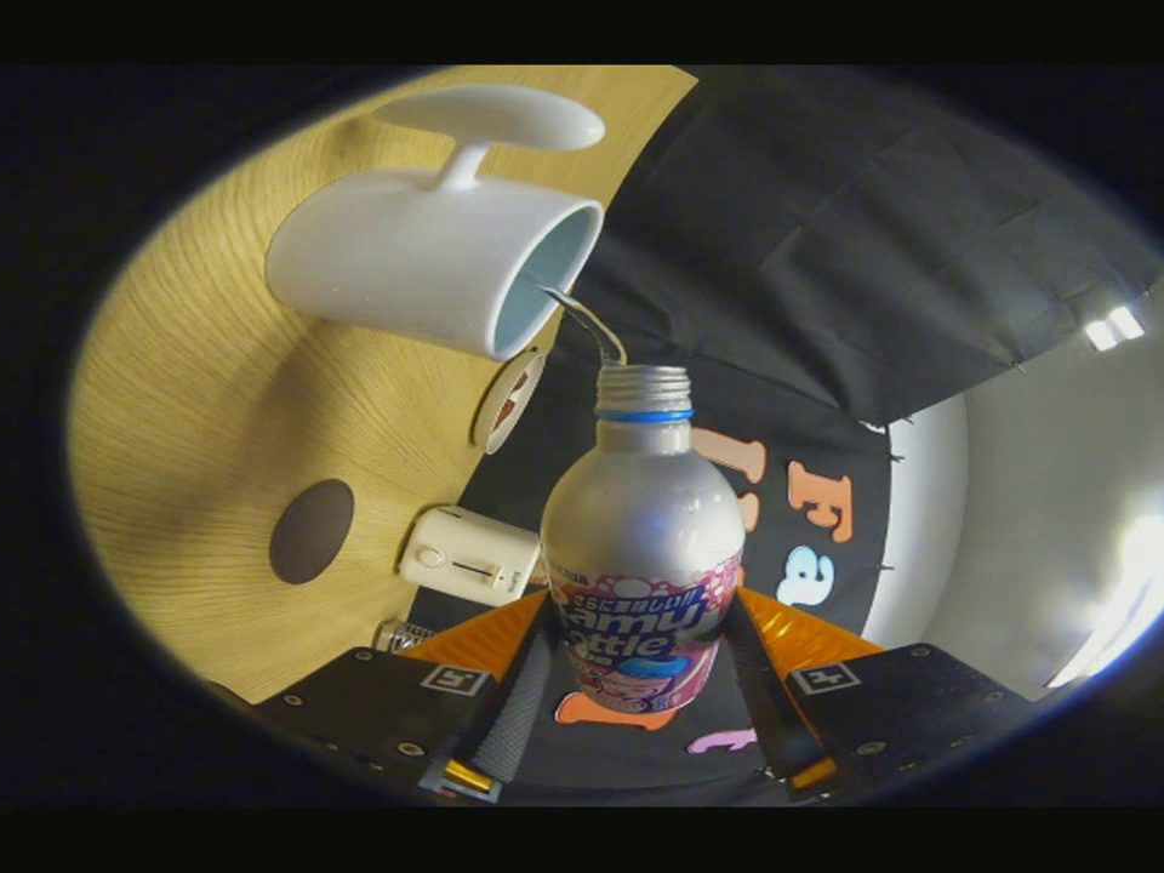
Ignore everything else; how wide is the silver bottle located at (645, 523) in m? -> Approx. 0.058 m
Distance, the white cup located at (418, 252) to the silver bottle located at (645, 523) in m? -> Approx. 0.100 m
